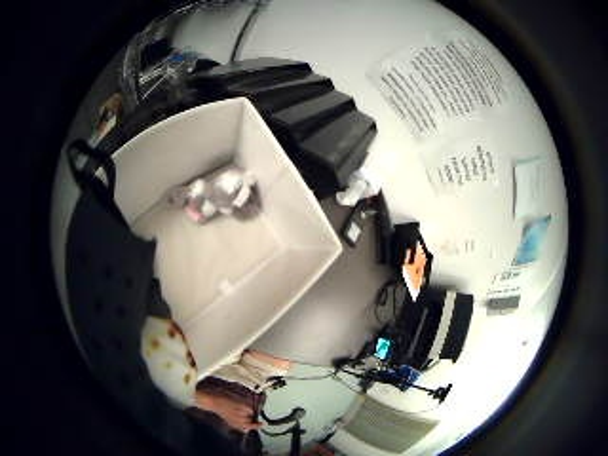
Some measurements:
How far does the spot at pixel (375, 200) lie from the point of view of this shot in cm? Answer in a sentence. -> In camera coordinates, the spot at pixel (375, 200) has a depth of 58.8 centimeters.
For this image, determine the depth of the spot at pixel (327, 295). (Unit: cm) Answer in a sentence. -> Measured from the camera, the spot at pixel (327, 295) is 41.1 centimeters away.
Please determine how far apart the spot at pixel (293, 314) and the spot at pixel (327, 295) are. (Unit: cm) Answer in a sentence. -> Taking depth into account, the spot at pixel (293, 314) and the spot at pixel (327, 295) are 12.1 centimeters apart.
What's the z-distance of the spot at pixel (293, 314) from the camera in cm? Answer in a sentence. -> The spot at pixel (293, 314) is at a depth of 34.8 centimeters.
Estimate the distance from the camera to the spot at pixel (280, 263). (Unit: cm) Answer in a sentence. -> The depth at the spot at pixel (280, 263) is 29.2 centimeters.
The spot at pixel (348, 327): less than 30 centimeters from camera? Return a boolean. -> False
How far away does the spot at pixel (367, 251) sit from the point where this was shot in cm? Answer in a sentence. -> From where the picture was taken, the spot at pixel (367, 251) is about 53.3 centimeters away.
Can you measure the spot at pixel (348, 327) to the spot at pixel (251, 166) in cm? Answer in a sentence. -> The direct distance between the spot at pixel (348, 327) and the spot at pixel (251, 166) works out to 57.0 centimeters.
